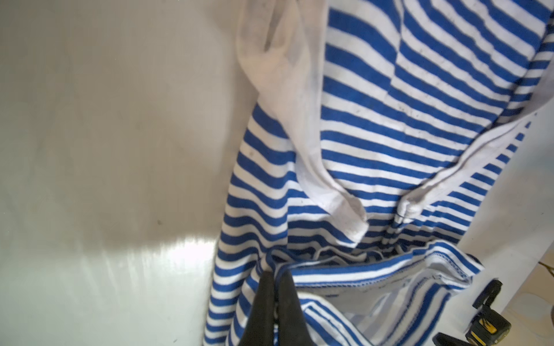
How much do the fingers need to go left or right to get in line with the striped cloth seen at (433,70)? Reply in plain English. To line the gripper up with the striped cloth, it needs to move 8.2cm right.
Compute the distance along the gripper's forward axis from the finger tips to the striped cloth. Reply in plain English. The forward offset of the striped cloth from the gripper's fingertips along the approach axis is 4.8cm.
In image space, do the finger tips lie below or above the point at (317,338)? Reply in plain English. In the frame, the finger tips are above the point at (317,338).
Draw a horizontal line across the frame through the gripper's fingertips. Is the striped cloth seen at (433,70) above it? Yes.
